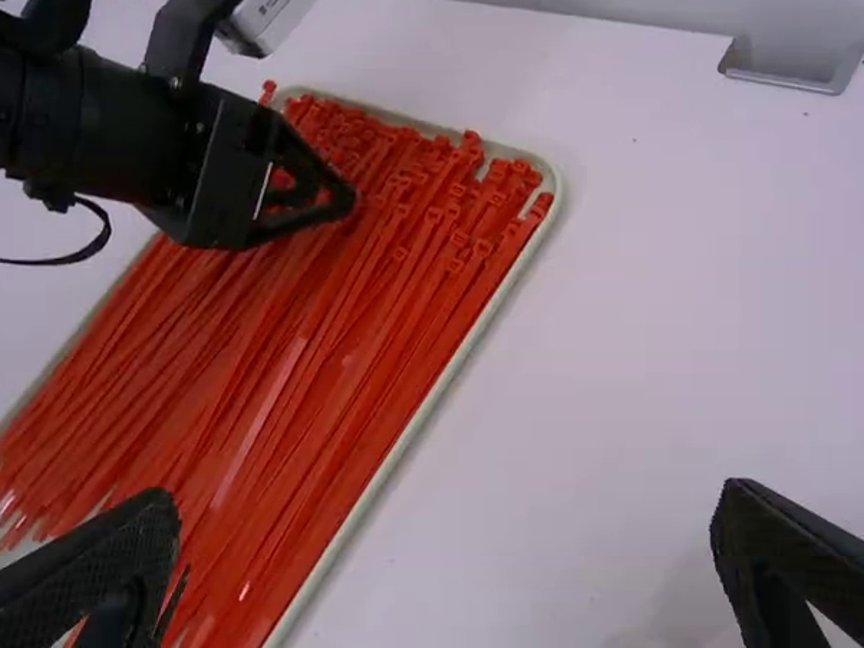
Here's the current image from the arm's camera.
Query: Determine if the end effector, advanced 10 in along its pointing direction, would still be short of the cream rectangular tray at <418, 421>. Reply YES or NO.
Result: NO
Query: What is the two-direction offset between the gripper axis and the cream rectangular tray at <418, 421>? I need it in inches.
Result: left by 0.6 in / down by 3.8 in
